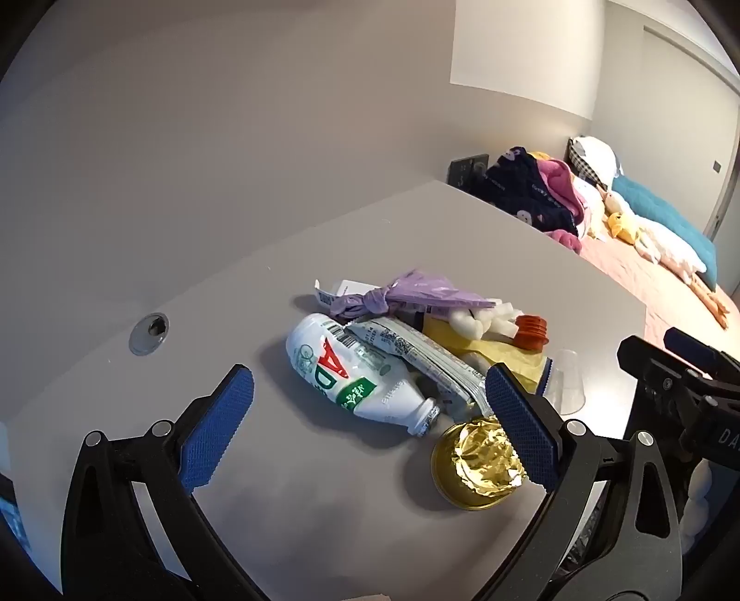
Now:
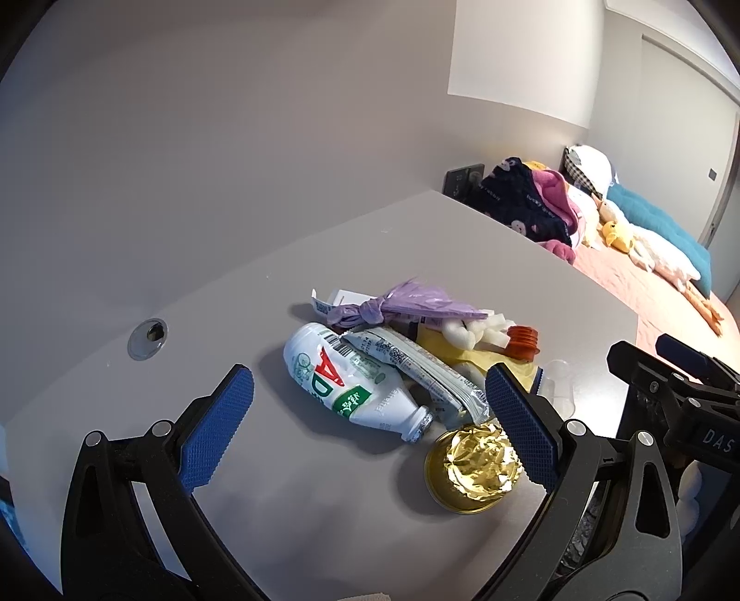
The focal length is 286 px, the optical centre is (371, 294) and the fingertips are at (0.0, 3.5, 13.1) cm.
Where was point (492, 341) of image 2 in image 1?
[500, 331]
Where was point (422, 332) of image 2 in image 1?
[428, 322]
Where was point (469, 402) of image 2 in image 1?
[477, 394]
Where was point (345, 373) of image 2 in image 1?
[349, 364]
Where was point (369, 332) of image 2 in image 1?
[374, 322]
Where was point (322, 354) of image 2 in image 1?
[325, 345]
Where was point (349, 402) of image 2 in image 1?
[353, 395]
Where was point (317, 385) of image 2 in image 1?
[320, 377]
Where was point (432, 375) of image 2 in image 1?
[439, 366]
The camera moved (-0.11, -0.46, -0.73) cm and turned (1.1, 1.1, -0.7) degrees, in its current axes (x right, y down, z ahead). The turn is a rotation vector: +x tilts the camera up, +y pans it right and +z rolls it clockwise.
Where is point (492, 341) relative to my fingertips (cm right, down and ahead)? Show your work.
Match in image 1: (500, 331)
Lens distortion: small
With the camera's turn undone = (500, 331) rotated by (-1.1, -1.1, 0.7) degrees = (493, 338)
Disparity in y = 338 - 341 = -3 px, too small to triangulate
Estimated depth: about 25.3 cm
Right of the camera: about 11.6 cm
Down from the camera: about 4.5 cm
From the fingertips = (right, down, depth) - fingertips = (11.6, 4.5, 25.3) - (0.0, 3.5, 13.1) = (11.6, 1.0, 12.2) cm
Between the fingers? no
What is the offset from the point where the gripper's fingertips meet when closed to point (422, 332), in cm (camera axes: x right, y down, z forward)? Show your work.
Match in image 1: (428, 322)
Lens distortion: small
With the camera's turn undone = (428, 322) rotated by (-1.1, -1.1, 0.7) degrees = (422, 328)
Disparity in y = 328 - 332 = -4 px, too small to triangulate
Estimated depth: about 26.9 cm
Right of the camera: about 4.9 cm
Down from the camera: about 3.7 cm
From the fingertips = (right, down, depth) - fingertips = (4.9, 3.7, 26.9) - (0.0, 3.5, 13.1) = (4.9, 0.2, 13.8) cm
Between the fingers? no
